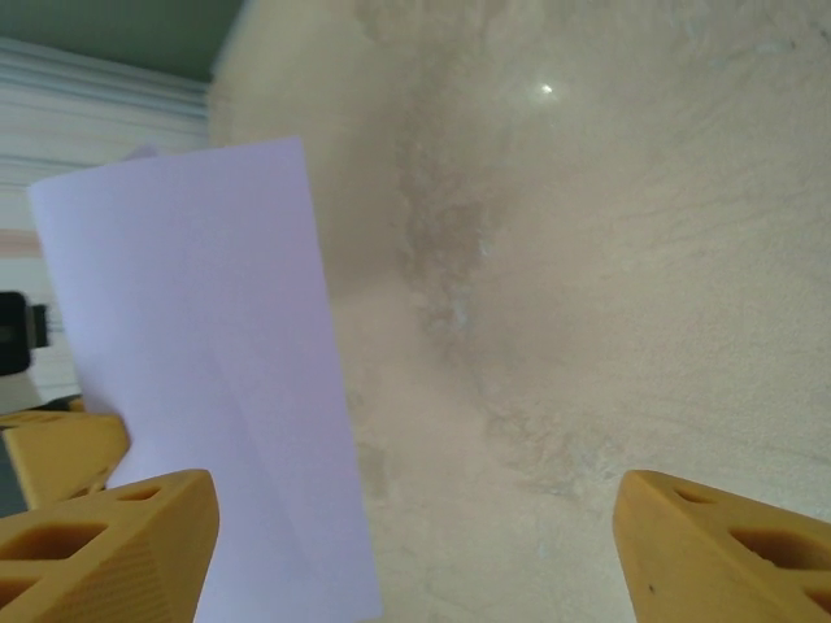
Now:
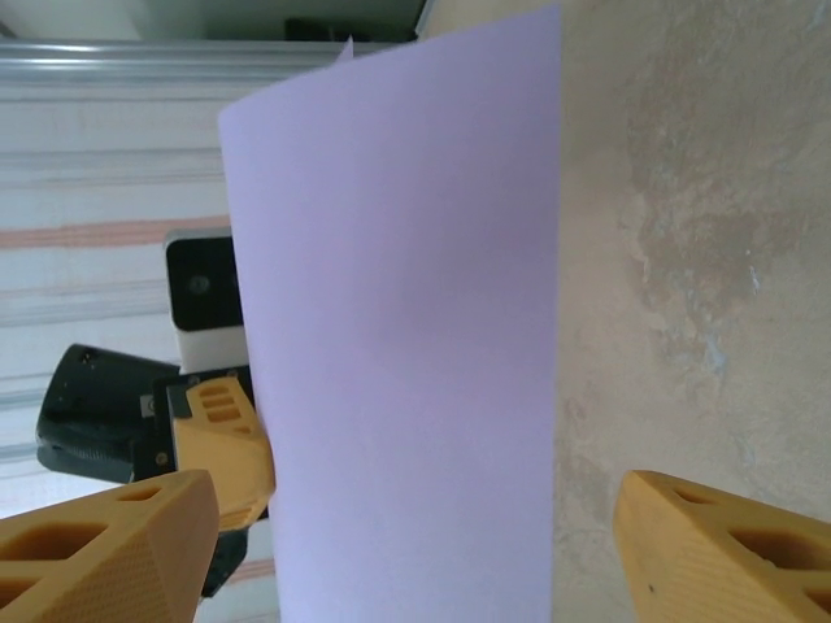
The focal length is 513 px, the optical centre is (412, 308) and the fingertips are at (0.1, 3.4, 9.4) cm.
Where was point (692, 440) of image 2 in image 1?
[447, 391]
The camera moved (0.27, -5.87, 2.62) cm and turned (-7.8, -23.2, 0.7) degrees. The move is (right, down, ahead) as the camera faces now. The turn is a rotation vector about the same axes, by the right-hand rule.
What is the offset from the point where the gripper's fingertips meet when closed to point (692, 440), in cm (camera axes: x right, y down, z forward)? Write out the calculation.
In image 1: (447, 391)
Lens distortion: small
With the camera's turn undone = (447, 391) rotated by (7.8, 23.2, -0.7) degrees = (673, 323)
Shift in y = 323 - 440 = -117 px
Pixels from centre = 323 - 308 = 15 px
Depth = (focal length · move down - pixels from centre · move ahead) / shift = (513 · (-5.87) - 15 · 2.62) / (-117) = (-3011.31 - 39.3) / (-117) = -3050.61 / (-117) = 26.1 cm
Right of the camera ≈ 14.4 cm
Down from the camera ≈ 6.8 cm
Offset = (right, down, depth) - fingertips = (14.4, 6.8, 26.1) - (0.1, 3.4, 9.4) = (14.3, 3.4, 16.7) cm
If I closed now, would that point be between the fingertips? no
